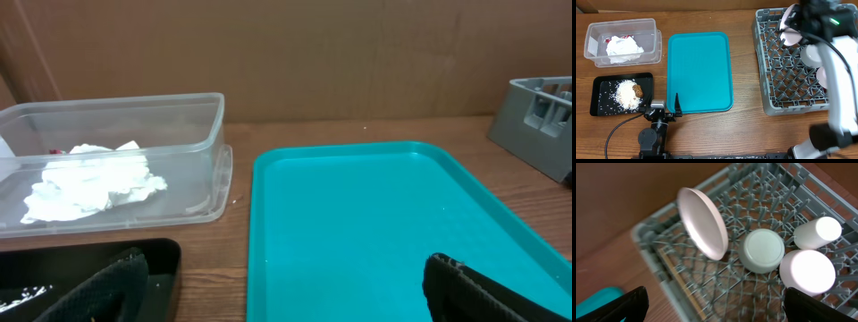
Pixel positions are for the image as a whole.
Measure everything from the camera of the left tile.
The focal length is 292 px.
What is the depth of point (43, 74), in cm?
55.1
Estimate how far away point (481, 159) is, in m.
0.465
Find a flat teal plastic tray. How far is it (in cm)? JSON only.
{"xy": [376, 206], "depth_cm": 36.9}
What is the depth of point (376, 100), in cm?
59.5
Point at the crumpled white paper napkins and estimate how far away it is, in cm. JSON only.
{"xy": [90, 184], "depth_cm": 33.4}
